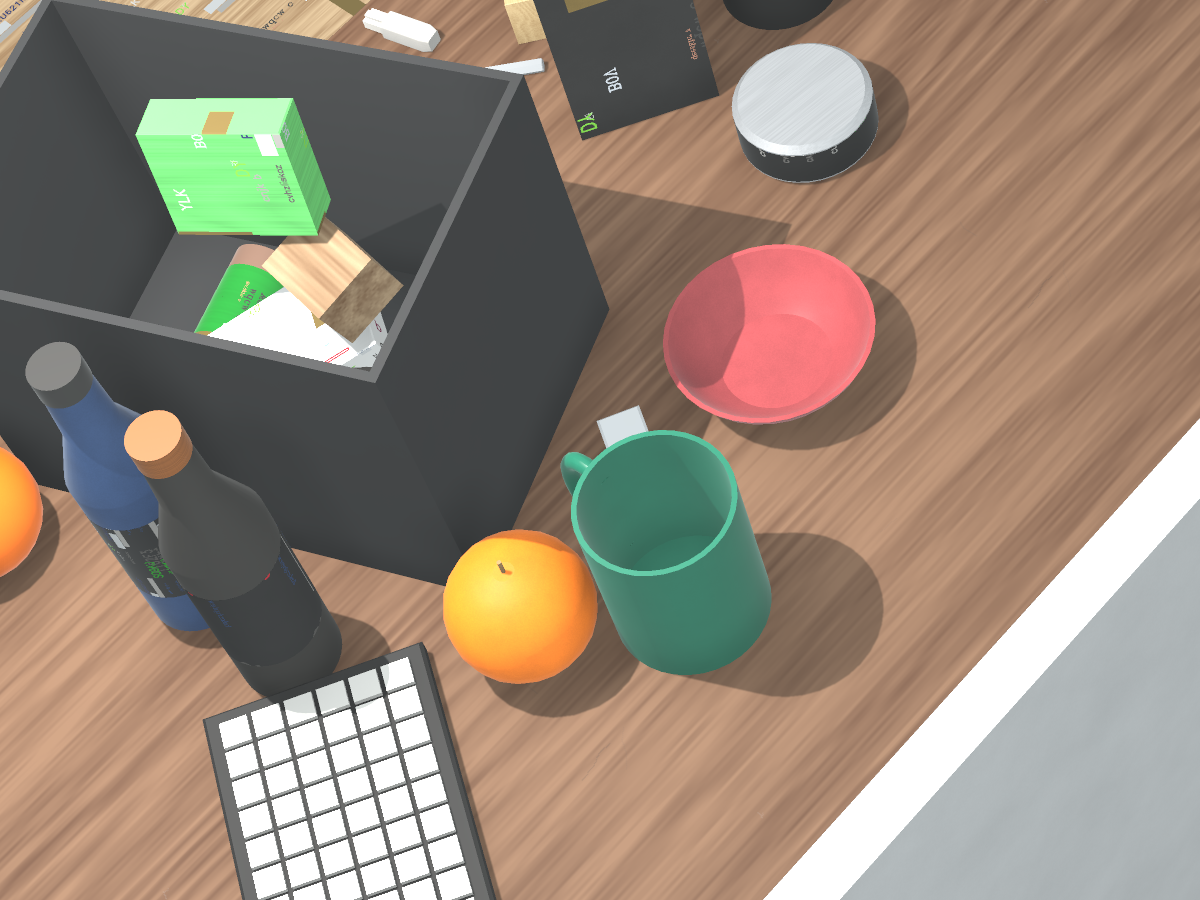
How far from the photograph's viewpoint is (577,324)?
5.427 ft

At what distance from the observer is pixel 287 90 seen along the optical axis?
5.269 feet

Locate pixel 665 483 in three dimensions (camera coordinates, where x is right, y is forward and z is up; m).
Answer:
(0.035, 1.548, -0.018)

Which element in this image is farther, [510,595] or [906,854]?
[510,595]

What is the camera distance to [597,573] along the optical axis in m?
1.492

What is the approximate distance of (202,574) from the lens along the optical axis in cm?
148.4

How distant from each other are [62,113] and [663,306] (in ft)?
1.202

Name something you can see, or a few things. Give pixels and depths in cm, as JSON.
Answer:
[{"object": "block", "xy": [333, 279], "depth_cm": 156.6}, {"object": "bottle", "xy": [234, 562], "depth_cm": 148.3}]

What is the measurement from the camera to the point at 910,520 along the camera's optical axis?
1.575 metres

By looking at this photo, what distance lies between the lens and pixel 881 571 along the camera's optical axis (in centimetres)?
156.2

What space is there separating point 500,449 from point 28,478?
28.6 cm

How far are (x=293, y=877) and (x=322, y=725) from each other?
0.299 feet

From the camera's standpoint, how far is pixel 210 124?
1523mm

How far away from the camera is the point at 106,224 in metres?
1.719

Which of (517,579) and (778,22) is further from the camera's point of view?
(778,22)

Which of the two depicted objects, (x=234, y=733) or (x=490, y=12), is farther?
(x=490, y=12)

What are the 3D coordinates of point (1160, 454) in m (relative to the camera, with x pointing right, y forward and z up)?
(0.307, 1.564, -0.002)

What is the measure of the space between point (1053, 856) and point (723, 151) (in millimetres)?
746
